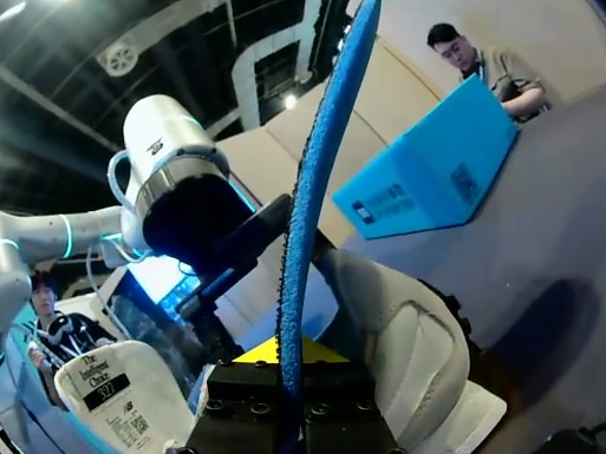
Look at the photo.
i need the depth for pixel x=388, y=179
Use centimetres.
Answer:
36.8 cm.
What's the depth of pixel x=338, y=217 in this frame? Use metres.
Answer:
2.218 m.
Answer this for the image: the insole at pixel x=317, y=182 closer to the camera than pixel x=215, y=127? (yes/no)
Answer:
Yes.
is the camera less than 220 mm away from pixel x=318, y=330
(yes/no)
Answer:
No.
